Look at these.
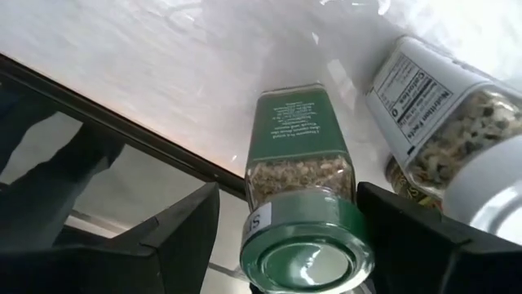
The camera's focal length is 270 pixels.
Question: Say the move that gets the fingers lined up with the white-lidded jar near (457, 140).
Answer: right by 51 millimetres / up by 29 millimetres

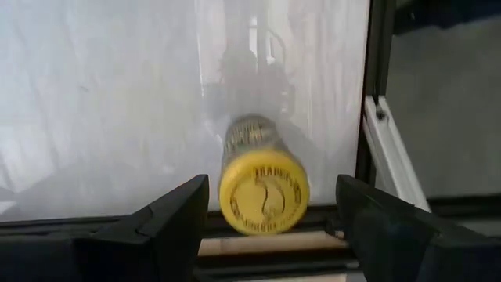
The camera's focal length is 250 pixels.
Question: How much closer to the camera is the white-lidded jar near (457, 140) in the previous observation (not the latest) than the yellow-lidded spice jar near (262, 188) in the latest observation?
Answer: 45 millimetres

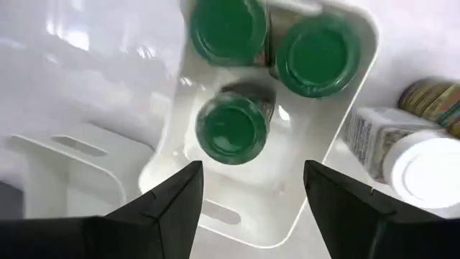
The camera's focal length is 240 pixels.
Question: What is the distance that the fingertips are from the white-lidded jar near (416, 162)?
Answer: about 97 millimetres

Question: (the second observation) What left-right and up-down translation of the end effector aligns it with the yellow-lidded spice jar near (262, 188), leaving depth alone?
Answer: left by 5 millimetres / down by 10 millimetres

